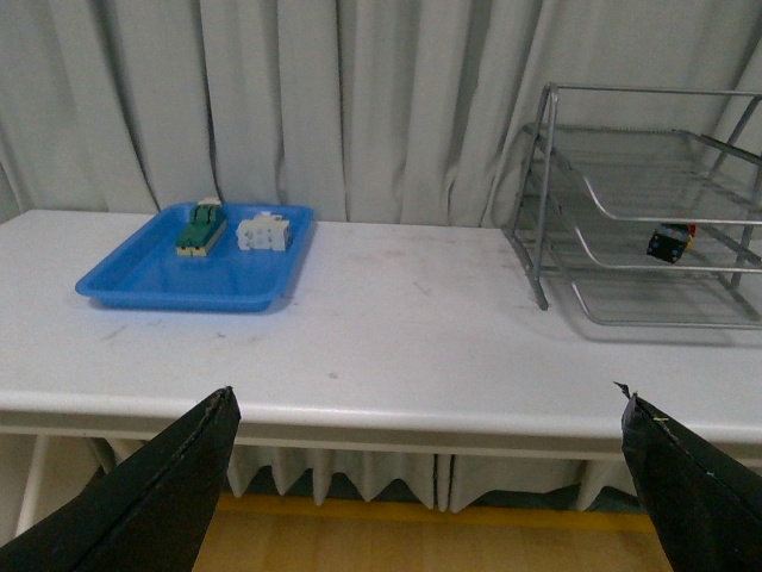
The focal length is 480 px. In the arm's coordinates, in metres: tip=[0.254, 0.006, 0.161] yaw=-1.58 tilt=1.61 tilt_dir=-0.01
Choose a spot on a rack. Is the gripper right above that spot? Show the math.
Rack: pixel (597, 201)
Going straight down, the gripper lands: below the picture
Offset right in the picture ≈ 0.212 m
Offset up in the picture ≈ 0.387 m
Picture right, in the arm's axes = (cos(yaw), sin(yaw)) = (cos(-1.58), sin(-1.58)) = (-0.009, -1.000)
Picture up, in the arm's axes = (-sin(yaw), cos(yaw)) = (1.000, -0.009)
Move = offset right · picture right + offset up · picture up = 0.212 · (-0.009, -1.000) + 0.387 · (1.000, -0.009) = (0.385, -0.215) m
Target = tip + move = (0.254, 0.006) + (0.385, -0.215) = (0.639, -0.209) m
Length of the move = √(0.385² + (-0.215)²) = 0.441 m
Lined up (within 0.02 m)? 0.441 ≥ 0.02, so no
